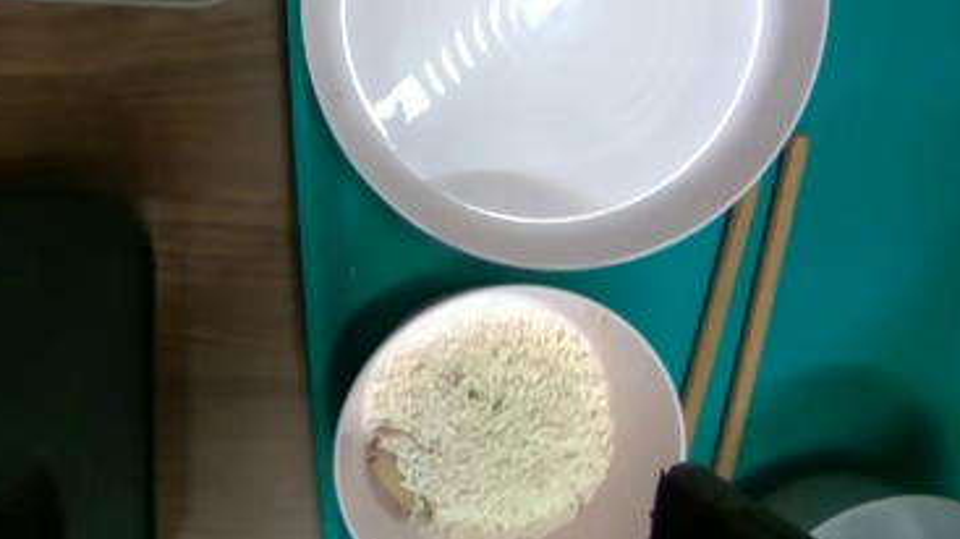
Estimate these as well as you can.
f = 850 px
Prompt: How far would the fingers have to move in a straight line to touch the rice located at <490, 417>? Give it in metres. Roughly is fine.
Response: 0.23 m

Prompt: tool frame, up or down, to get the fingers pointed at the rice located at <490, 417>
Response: down

